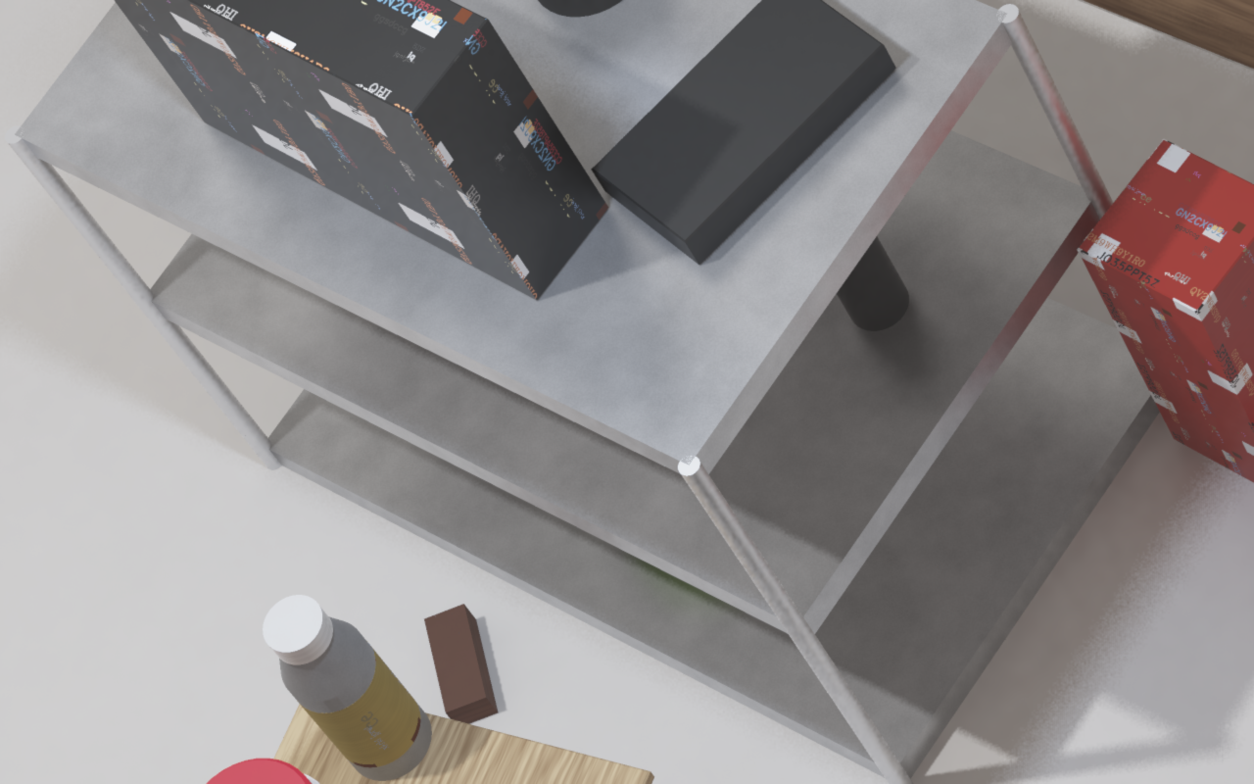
How far away does the block at (460,664) sit from the point where this was shot? Reply in plain English.
269 cm from the camera.

is the bottle at (347,689) closer than 400 cm to the camera
yes

Camera distance of the box at (389,118)? Reply in plain English.
The camera is 229 cm from the box at (389,118).

Find the distance between point (864,433) and the camera. Reply in plain English.
It's about 249 cm away.

What's the distance to point (1080,440) from the camera position? Reply in plain English.
Depth: 263 cm.

what is distance between the block at (460,664) and the bottle at (347,689)
Reply in plain English.
Straight line: 22 cm.

Looking at this photo, what's the depth of point (1215,234)? Reply in plain English.
It's 246 cm away.

